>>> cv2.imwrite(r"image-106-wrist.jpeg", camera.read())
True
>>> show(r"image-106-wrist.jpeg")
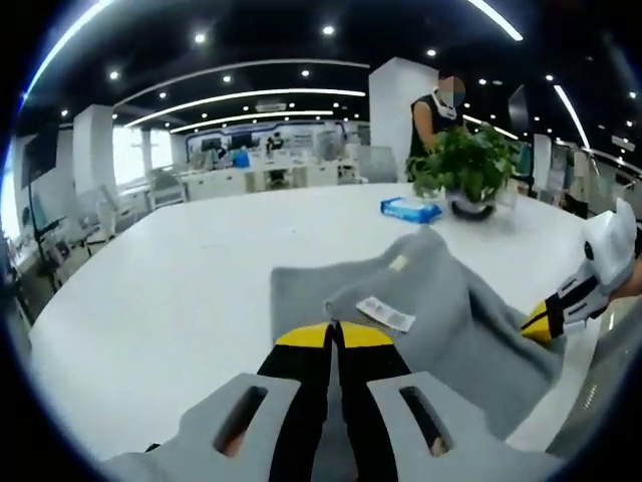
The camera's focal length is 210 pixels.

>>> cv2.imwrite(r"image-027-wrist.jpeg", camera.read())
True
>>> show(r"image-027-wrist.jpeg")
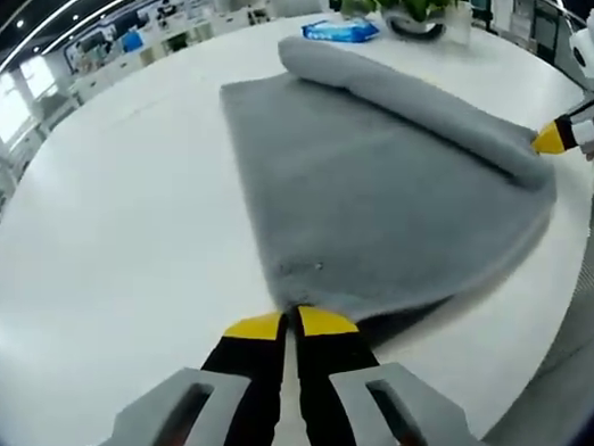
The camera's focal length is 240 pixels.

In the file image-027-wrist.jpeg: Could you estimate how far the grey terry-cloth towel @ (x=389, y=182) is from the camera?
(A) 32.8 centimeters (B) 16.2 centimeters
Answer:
(B)
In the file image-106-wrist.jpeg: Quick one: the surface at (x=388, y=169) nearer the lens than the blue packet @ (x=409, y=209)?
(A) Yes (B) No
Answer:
(B)
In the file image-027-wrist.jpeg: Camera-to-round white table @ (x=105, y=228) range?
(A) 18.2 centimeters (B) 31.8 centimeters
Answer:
(A)
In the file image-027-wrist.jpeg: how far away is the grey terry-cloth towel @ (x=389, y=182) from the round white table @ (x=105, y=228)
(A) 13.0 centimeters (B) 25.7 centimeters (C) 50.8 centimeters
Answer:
(B)
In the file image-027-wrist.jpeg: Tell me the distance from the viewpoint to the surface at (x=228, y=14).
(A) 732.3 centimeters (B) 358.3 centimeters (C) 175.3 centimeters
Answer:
(C)
